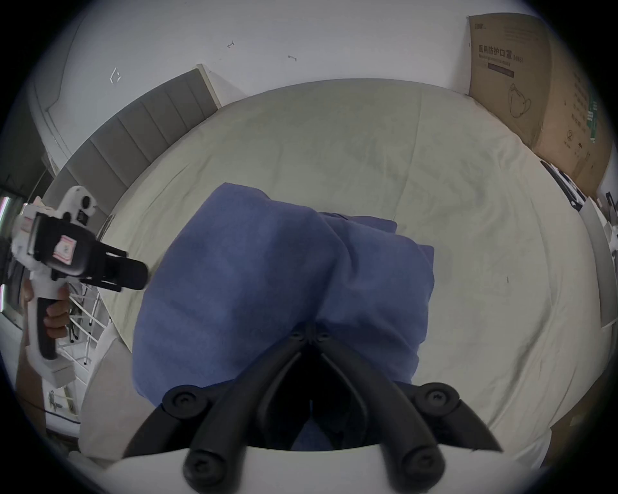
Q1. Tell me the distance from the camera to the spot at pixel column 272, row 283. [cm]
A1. 10.7

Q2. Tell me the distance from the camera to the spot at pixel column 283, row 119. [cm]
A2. 36.0

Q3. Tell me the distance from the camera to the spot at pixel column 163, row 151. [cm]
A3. 65.8

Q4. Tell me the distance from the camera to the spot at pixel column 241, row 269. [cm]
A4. 10.8

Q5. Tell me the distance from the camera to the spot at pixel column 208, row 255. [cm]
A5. 11.0

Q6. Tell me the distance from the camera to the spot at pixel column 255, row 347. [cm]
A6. 9.5

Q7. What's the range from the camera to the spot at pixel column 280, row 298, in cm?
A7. 10.5

